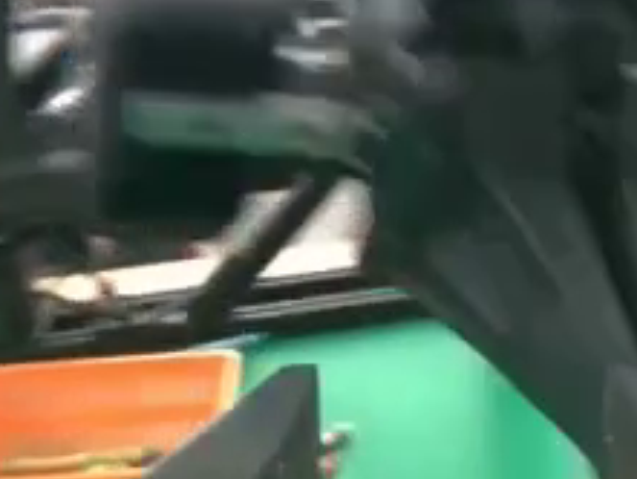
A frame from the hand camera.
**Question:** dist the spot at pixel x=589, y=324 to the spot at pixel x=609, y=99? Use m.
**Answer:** 0.052 meters

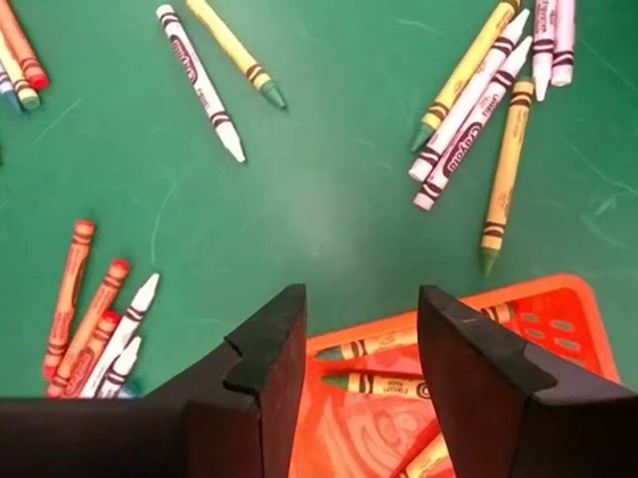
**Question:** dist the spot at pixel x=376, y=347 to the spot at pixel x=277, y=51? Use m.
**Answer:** 0.154 meters

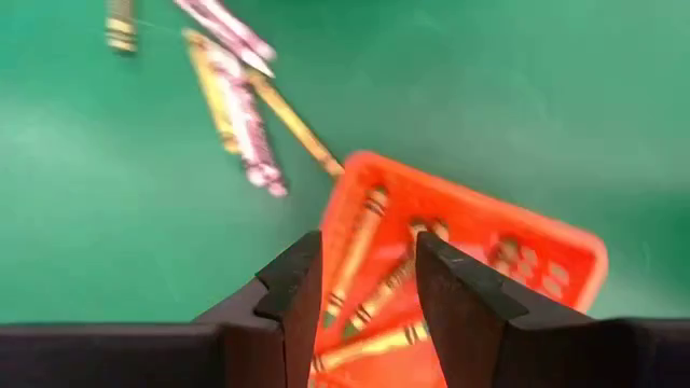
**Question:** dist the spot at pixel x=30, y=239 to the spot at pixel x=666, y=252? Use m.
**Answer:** 0.401 meters

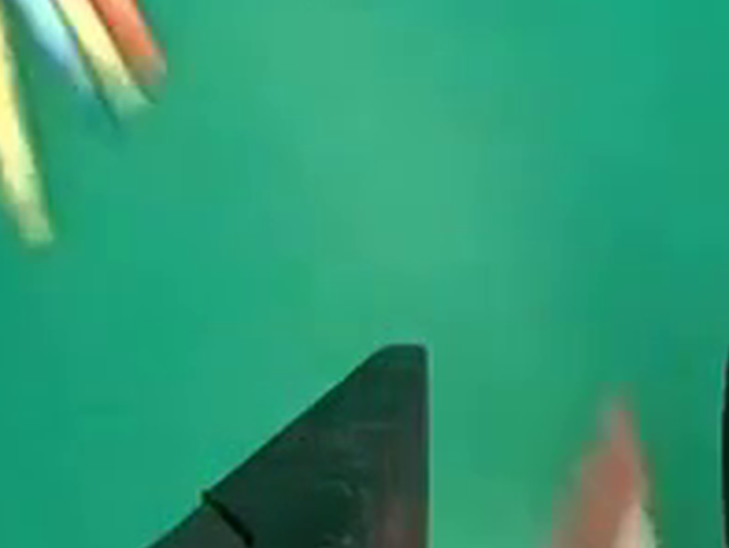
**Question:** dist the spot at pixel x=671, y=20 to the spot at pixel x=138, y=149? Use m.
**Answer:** 0.142 meters

